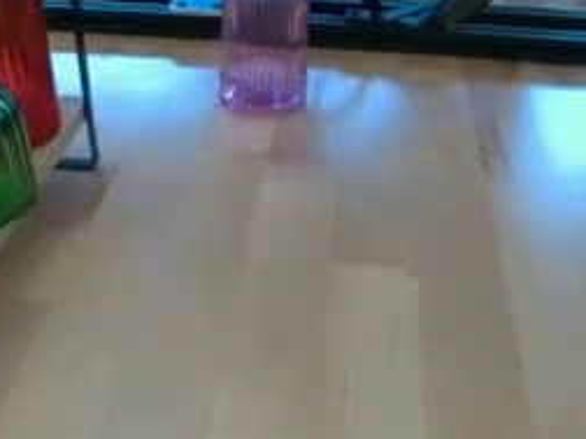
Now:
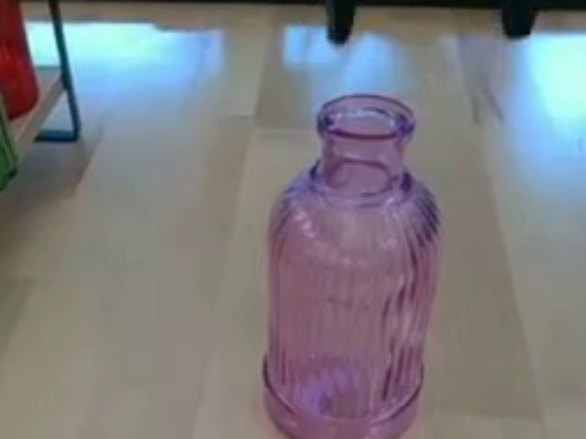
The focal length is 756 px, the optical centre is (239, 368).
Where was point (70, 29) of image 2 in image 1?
[94, 60]
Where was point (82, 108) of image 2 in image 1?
[101, 137]
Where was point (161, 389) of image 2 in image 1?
[169, 418]
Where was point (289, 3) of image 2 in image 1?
[304, 45]
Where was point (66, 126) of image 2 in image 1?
[85, 155]
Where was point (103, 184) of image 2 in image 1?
[118, 214]
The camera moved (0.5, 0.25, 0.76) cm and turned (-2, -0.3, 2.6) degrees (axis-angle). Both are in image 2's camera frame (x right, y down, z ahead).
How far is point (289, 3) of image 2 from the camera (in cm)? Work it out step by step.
Same point in image 1: (304, 45)
Lens distortion: small
Without the rotation = (304, 45) rotated by (2, 0.3, -2.6) degrees = (293, 10)
Parallax in y = 10 - 3 = 7 px, too small to triangulate
Depth by eye ≈ 60.7 cm
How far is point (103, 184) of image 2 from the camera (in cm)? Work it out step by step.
Same point in image 1: (118, 214)
Lens distortion: small
Without the rotation = (118, 214) rotated by (2, 0.3, -2.6) degrees = (114, 192)
Parallax in x = 114 - 103 = 11 px
Pixels from centre = 114 - 239 = -125 px
Depth = (focal length × move right - pixels from centre × move ahead) / parallax = (756 × 0.5 - (-125) × 0.76) / 11 = (378 - (-95)) / 11 = 473 / 11 = 43.0 cm
